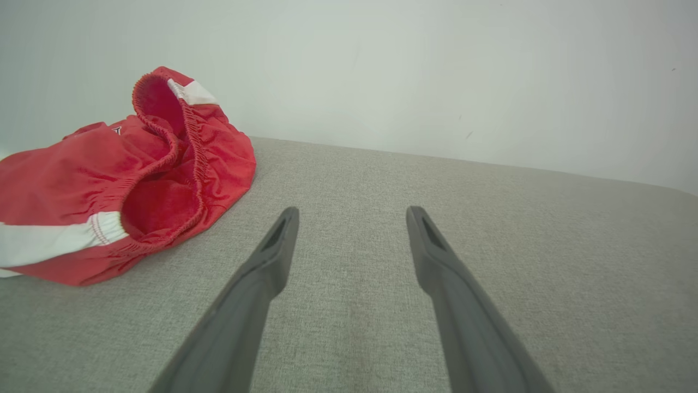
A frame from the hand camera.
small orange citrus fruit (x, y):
no small orange citrus fruit in view
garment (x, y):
column 120, row 180
